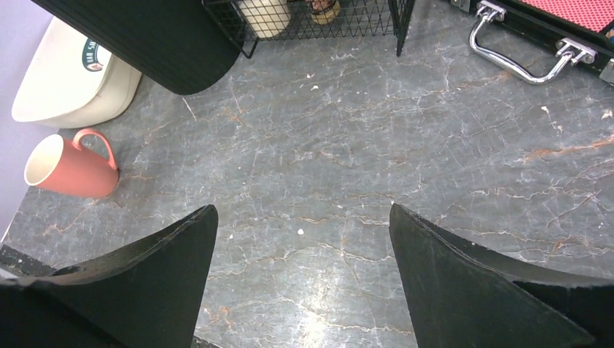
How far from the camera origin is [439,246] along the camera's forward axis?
94mm

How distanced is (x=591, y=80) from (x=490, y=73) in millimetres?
88

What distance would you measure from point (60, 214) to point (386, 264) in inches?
23.19

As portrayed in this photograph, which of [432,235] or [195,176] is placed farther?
[195,176]

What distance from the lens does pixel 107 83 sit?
54.1cm

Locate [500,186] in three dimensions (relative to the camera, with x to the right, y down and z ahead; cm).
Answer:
(19.1, 1.1, 30.4)

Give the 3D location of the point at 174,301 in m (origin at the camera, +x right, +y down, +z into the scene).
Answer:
(-0.043, 0.041, 0.101)

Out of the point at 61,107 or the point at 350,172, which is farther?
the point at 61,107

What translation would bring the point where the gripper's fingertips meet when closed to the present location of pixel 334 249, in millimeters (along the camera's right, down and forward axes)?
(33, 65, 198)

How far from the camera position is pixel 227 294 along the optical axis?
37.9 centimetres

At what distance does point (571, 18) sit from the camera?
0.31 meters

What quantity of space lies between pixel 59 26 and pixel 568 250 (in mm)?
995

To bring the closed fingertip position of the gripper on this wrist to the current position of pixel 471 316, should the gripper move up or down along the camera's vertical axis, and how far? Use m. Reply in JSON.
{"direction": "down", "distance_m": 0.017}

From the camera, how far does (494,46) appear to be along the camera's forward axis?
356 mm

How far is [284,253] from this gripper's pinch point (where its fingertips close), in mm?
233

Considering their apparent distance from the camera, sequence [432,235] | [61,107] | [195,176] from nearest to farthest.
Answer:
[432,235] → [195,176] → [61,107]

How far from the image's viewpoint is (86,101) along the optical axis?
1.719 feet

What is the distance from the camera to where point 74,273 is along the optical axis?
0.07m

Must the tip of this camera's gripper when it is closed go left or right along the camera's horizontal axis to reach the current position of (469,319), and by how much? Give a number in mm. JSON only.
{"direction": "right", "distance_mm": 42}

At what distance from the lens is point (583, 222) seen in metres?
0.27

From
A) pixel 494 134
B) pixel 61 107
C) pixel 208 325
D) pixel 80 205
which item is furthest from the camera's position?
pixel 61 107

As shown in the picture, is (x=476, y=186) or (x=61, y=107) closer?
(x=476, y=186)

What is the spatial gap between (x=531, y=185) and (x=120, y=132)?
64.3 centimetres

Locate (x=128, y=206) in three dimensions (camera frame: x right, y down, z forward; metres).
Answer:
(-0.287, 0.050, 0.504)

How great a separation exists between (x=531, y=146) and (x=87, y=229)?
0.64 m

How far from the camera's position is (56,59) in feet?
2.31

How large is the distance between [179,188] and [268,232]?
17.7cm
